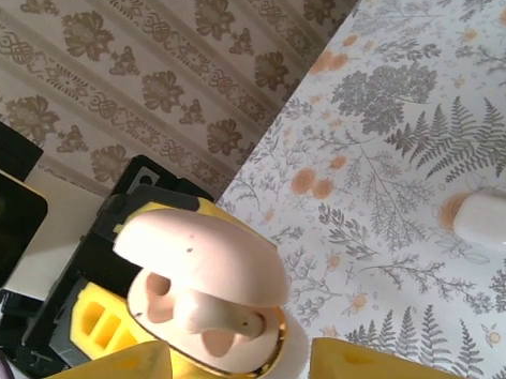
Query: Would the small white rounded box seen at (495, 223) require a move to the left to line up with the stationary gripper?
Result: Yes
Query: The small white rounded box seen at (495, 223) is fixed. To meet it, should the cream earbud go farther from the camera or closer to the camera? Reply with one of those two words.
Result: farther
Query: To reach the cream earbud, does the small white rounded box seen at (495, 223) need to go left or right, judging by the image?
Result: left
